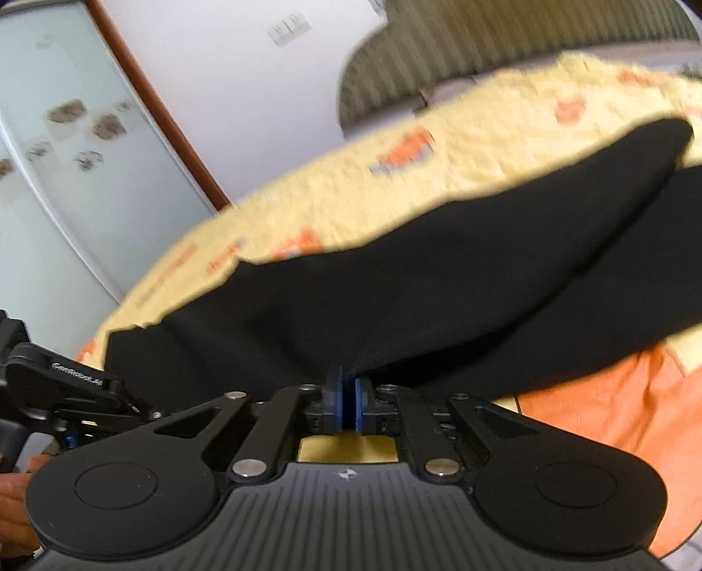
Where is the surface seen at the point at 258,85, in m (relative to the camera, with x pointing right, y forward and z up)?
(-0.394, 1.195, 0.910)

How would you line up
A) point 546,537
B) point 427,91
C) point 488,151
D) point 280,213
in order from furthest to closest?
point 427,91, point 280,213, point 488,151, point 546,537

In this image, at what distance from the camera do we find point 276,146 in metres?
1.38

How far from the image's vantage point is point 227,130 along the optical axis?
1343 mm

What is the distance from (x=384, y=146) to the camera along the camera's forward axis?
1.795ft

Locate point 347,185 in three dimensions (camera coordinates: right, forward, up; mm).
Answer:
(-1, 466, 159)

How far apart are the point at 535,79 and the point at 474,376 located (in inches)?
27.19

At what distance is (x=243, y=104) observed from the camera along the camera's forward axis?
4.121 ft

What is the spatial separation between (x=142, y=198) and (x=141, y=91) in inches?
24.99

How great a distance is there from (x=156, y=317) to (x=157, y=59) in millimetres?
1478

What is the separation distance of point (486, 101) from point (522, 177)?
15.08 inches

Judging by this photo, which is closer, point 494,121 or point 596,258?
point 596,258

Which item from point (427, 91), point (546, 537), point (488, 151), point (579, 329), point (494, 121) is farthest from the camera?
point (427, 91)

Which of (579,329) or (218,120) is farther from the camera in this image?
(218,120)

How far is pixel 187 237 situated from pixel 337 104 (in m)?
0.83

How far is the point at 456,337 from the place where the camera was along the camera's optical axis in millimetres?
121

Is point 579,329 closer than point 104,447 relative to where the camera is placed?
No

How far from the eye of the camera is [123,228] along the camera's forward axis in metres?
1.03

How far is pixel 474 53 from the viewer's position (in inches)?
37.21

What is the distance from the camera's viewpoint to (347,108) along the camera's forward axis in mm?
1193

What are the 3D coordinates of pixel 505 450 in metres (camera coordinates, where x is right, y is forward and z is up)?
(0.033, 0.058, -0.033)

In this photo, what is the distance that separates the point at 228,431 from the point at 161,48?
1798mm

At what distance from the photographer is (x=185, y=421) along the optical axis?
6.9 centimetres
